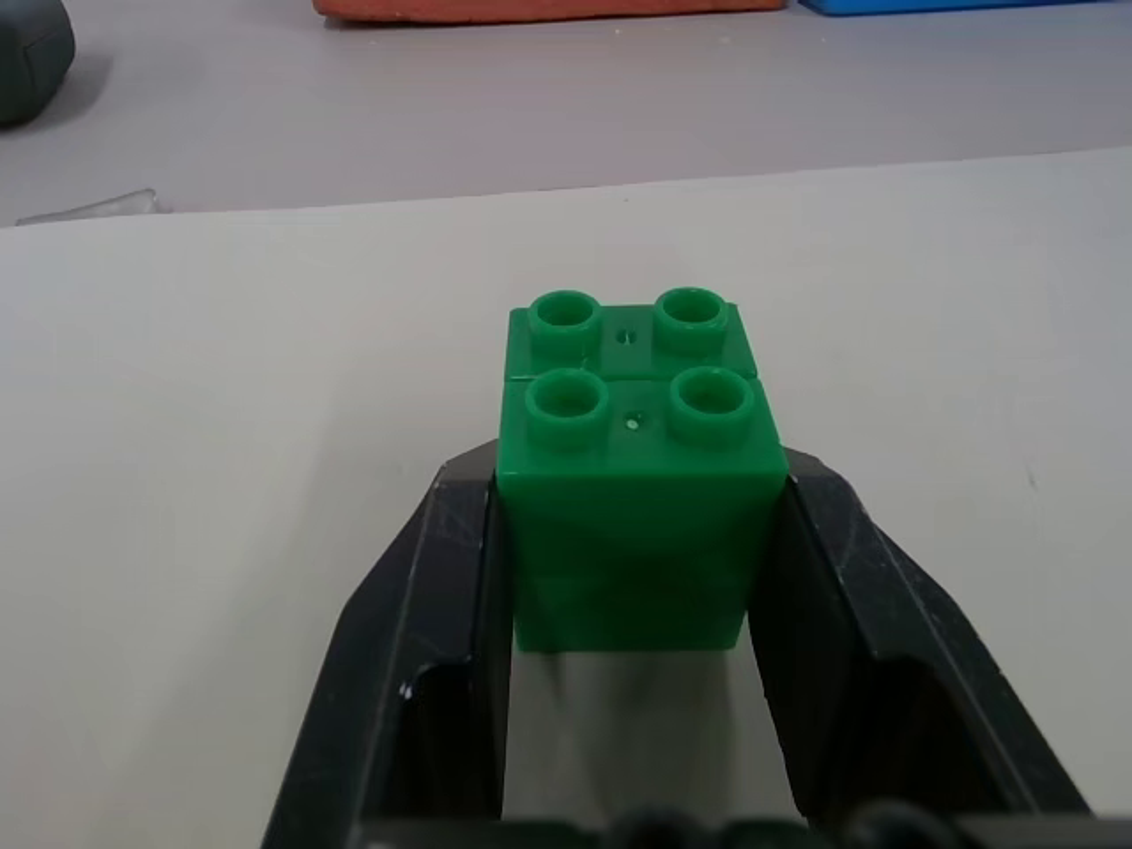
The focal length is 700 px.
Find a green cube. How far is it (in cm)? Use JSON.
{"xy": [642, 469], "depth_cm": 7.4}
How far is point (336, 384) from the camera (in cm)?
13.7
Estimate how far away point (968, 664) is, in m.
0.062
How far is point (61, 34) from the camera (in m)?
0.256
